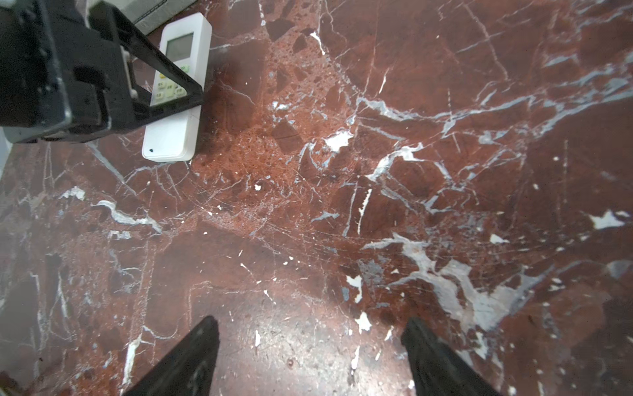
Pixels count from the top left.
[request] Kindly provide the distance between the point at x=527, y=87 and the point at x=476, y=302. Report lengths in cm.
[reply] 13.0
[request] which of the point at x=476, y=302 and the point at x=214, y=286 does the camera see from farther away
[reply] point at x=214, y=286
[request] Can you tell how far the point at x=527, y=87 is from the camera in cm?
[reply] 14.1
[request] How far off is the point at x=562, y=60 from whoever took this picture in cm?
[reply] 13.7
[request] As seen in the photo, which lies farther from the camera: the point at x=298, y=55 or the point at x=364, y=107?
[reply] point at x=298, y=55
